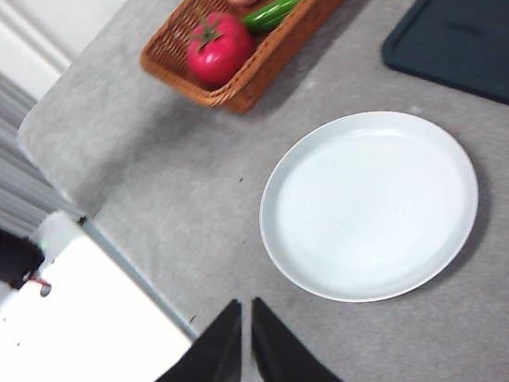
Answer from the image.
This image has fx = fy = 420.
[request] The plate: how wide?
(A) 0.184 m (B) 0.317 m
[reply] A
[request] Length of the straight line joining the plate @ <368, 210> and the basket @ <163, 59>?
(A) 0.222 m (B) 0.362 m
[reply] B
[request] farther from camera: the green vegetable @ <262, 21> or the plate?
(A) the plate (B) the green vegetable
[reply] B
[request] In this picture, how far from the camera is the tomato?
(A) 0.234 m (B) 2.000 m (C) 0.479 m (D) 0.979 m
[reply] C
